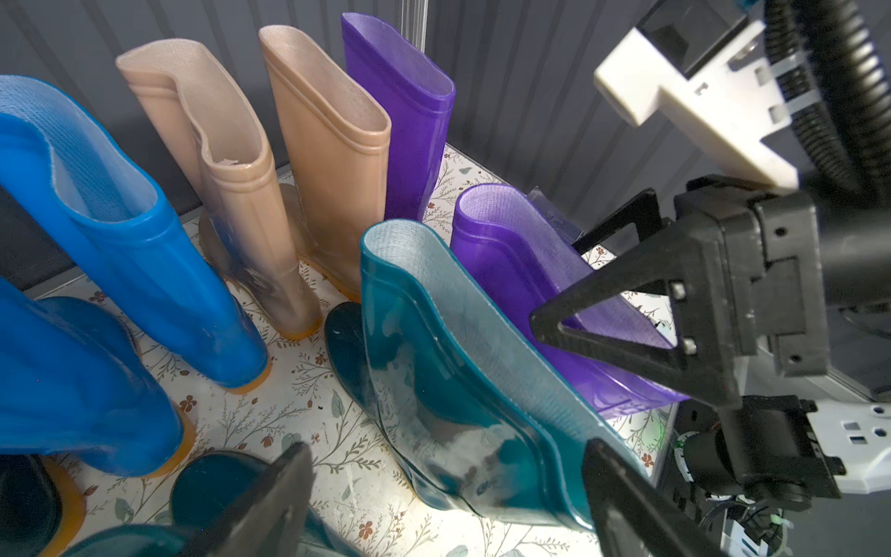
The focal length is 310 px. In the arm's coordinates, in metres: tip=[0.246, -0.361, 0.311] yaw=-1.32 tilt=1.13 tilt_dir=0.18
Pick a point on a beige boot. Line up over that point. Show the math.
Beige boot: pixel (236, 225)
Where the gripper would land: (402, 510)
Offset right in the image ≈ -0.142 m
Offset up in the image ≈ 0.148 m
Image right, in the arm's axes = (cos(yaw), sin(yaw)) = (cos(-1.32), sin(-1.32)) = (0.248, -0.969)
Image up, in the arm's axes = (-sin(yaw), cos(yaw)) = (0.969, 0.248)
Move = offset right * image right + offset up * image up = -0.142 * (0.248, -0.969) + 0.148 * (0.969, 0.248) = (0.108, 0.174) m
New position = tip + move = (0.246, -0.361) + (0.108, 0.174) = (0.354, -0.187) m
Length of the move = sqrt(0.108^2 + 0.174^2) = 0.205 m
Lined up before the move (within 0.02 m)? 0.205 >= 0.02, so no
